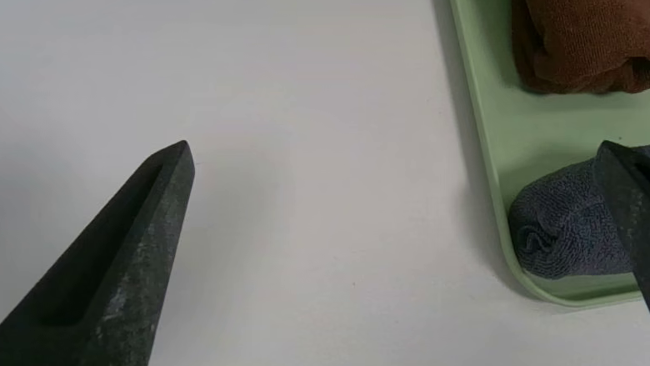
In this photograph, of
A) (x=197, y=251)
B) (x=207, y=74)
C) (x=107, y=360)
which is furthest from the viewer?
(x=207, y=74)

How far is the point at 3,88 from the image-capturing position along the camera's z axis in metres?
0.267

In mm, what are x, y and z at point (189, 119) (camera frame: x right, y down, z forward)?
(-68, -32, 274)

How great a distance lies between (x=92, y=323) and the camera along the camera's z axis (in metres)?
0.075

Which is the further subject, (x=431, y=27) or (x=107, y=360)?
(x=431, y=27)

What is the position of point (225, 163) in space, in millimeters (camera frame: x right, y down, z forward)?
(-49, -10, 271)

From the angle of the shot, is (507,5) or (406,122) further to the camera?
(507,5)

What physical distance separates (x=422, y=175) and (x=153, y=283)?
0.203 metres

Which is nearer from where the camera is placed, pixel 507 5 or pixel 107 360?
pixel 107 360

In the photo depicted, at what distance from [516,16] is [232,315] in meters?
0.224

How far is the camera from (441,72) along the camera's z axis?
29.7 centimetres

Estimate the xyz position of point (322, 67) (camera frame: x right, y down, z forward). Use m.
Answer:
(-0.001, -0.062, 0.289)

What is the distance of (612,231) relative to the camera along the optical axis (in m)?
0.231

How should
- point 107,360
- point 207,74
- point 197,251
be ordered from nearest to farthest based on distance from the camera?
1. point 107,360
2. point 197,251
3. point 207,74

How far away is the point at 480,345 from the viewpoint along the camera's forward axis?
26.4cm

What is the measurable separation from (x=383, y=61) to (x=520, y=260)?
0.418ft

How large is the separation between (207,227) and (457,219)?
4.96 inches

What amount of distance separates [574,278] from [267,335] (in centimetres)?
15.8

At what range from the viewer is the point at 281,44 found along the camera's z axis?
29.0 cm

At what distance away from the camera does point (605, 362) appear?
0.882ft

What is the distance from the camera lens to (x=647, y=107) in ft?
1.006

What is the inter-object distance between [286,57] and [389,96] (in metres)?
0.059

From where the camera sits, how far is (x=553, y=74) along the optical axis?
0.890ft
